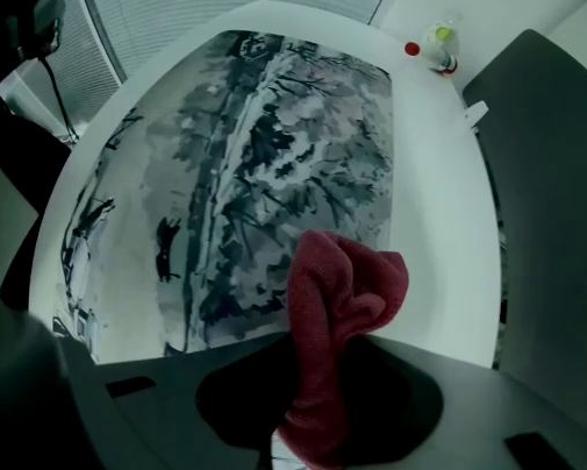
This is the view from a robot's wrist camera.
What's the distance to the surface at 241,296 from the camera position? approx. 116 millimetres
What's the distance to the red cloth at 342,303 from the camera position? approx. 89 millimetres
What's the distance to the surface at 385,249 from the camera position? approx. 133 millimetres
What's the distance to the surface at 372,164 from the camera position? approx. 153 millimetres
What's the distance to the surface at 357,78 from the camera position? approx. 191 millimetres
What's the distance to the surface at 426,159 from the camera position? approx. 167 millimetres
Estimate how far from the lens the surface at 381,307 is. approx. 87 millimetres
